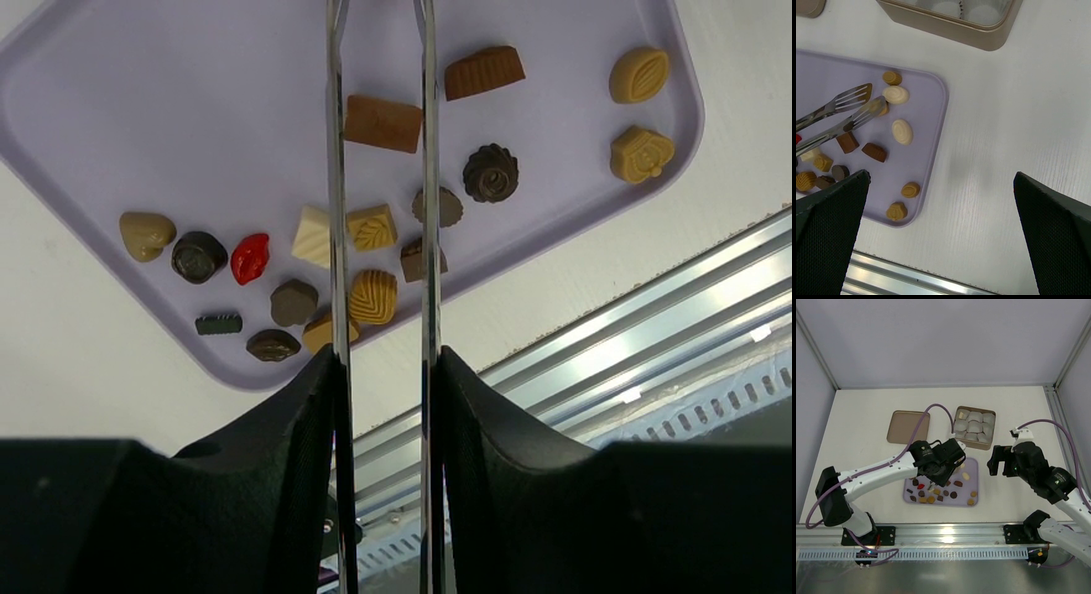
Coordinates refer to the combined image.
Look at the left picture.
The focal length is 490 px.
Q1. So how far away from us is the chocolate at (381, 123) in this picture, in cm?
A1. 22.6 cm

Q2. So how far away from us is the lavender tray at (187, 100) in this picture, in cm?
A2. 23.9 cm

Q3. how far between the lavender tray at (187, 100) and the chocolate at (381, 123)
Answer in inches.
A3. 3.9 in

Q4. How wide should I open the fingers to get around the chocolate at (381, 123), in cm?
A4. 2.0 cm

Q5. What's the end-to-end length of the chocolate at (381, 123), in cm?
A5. 3.6 cm

